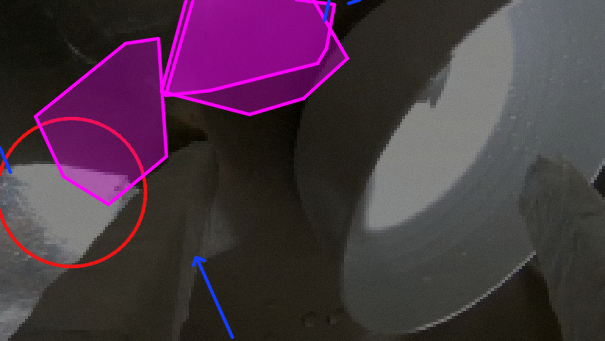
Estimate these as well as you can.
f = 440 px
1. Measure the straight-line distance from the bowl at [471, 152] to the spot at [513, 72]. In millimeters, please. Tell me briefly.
Looks like 35 mm.
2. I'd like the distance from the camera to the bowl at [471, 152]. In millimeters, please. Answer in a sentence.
The bowl at [471, 152] sits about 179 mm away.
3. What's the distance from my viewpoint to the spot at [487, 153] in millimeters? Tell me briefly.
Looks like 180 mm.
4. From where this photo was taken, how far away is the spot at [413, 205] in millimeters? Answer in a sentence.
It's about 179 mm away.
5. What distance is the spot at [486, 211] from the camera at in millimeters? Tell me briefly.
179 mm or so.
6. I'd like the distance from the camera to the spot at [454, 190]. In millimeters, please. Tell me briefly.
Roughly 182 mm from the viewpoint.
